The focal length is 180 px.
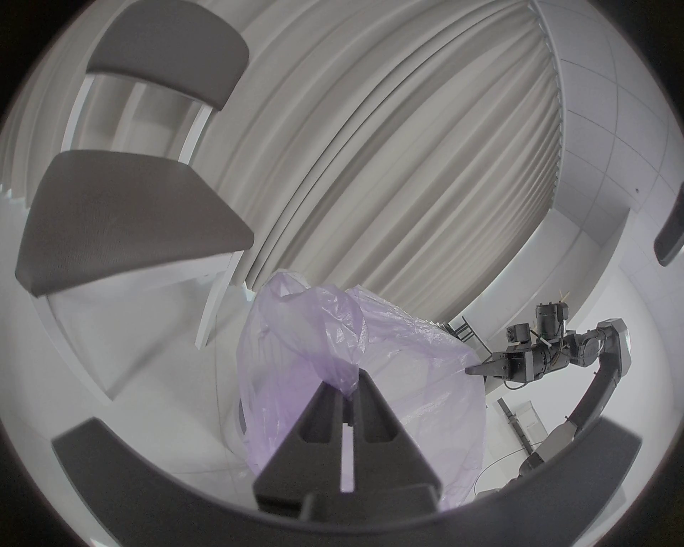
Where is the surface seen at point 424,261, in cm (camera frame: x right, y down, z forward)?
(55.6, -8.9, 118.9)

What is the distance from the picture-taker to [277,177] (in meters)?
0.58

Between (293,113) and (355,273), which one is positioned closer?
(293,113)

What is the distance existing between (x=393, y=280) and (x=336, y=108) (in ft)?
3.20

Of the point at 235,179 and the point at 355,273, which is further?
the point at 355,273

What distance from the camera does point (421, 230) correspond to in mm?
994

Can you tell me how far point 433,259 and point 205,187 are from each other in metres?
1.30

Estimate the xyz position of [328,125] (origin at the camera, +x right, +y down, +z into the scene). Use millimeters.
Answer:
(-44, -477, 490)

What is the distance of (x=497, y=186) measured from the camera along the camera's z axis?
0.94m

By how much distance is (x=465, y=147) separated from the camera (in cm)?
70.6

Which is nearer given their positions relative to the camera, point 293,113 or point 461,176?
point 293,113

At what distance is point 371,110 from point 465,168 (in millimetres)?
603

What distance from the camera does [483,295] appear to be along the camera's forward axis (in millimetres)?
2352

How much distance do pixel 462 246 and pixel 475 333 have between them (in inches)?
47.40

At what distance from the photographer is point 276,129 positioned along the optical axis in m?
0.45

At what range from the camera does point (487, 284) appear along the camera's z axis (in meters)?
2.16

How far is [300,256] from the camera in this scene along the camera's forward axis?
0.84m

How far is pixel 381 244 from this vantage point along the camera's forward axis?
1009mm

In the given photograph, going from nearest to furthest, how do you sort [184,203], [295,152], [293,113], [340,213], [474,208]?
[184,203], [293,113], [295,152], [340,213], [474,208]

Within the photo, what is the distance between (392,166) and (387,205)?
180 millimetres

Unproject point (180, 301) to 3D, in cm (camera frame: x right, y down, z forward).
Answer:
(-61.0, 10.4, 55.5)

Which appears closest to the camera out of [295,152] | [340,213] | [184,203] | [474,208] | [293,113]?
[184,203]

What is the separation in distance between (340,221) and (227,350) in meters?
0.68
